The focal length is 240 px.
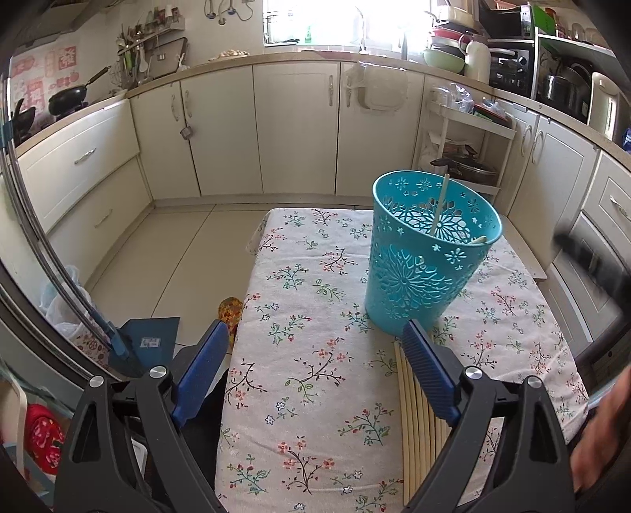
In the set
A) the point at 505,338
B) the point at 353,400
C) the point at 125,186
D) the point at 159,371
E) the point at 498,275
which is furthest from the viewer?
the point at 125,186

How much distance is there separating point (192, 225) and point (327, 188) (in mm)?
722

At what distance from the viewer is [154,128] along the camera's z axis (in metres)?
0.919

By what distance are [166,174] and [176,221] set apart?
27.9 centimetres

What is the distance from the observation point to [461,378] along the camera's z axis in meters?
0.066

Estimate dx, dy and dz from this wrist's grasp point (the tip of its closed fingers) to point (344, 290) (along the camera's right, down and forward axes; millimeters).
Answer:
(40, 10, 186)

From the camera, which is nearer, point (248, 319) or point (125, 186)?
point (248, 319)

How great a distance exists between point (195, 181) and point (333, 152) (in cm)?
74.5

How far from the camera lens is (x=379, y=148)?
99.8cm

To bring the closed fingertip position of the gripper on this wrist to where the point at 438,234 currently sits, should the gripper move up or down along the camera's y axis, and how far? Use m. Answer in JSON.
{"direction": "up", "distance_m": 0.060}

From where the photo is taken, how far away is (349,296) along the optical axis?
1.017ft

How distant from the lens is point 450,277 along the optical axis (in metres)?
0.177

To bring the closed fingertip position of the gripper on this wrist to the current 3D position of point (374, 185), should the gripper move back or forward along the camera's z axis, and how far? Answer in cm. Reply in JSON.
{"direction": "forward", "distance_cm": 7.3}

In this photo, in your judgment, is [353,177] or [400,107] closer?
[400,107]

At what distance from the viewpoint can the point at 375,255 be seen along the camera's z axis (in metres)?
0.226

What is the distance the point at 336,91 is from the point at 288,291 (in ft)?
2.975

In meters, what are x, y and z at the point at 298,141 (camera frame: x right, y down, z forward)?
(-0.068, -0.518, 1.006)

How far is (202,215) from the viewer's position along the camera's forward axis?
120.3 centimetres

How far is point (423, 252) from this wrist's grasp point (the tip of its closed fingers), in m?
0.098

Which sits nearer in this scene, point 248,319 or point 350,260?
point 248,319

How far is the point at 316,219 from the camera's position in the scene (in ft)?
1.398

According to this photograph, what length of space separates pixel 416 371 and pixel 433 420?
0.547 feet

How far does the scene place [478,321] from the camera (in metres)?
0.270

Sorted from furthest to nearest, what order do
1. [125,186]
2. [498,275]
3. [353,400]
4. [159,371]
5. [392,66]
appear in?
[125,186], [392,66], [498,275], [353,400], [159,371]

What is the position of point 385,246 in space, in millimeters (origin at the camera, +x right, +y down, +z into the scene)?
(60, -9, 200)

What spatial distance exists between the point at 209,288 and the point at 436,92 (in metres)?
1.164

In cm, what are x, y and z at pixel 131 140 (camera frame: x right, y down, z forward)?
(-96.2, -61.3, 90.3)
